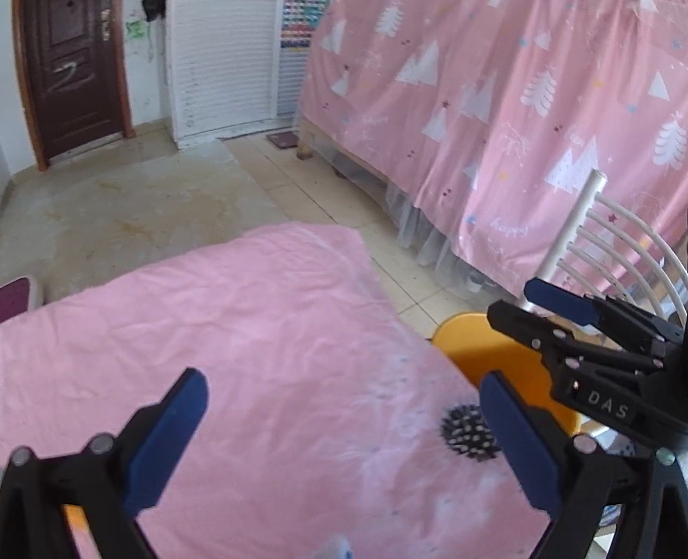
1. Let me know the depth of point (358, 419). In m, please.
0.20 m.
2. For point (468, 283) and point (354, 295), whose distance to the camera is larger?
Point (468, 283).
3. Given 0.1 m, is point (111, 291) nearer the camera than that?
No.
